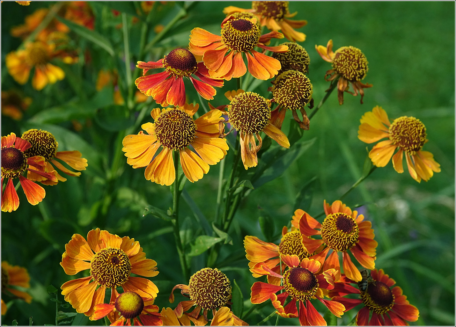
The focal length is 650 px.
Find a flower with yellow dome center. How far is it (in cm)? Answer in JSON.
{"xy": [177, 142], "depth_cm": 30.1}
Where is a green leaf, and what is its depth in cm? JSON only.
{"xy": [89, 35], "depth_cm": 42.9}
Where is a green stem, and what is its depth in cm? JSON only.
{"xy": [324, 97], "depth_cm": 33.0}
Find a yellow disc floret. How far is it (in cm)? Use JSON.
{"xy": [210, 288], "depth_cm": 28.0}
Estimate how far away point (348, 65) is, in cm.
33.7
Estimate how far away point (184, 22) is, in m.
0.41
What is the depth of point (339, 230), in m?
0.31
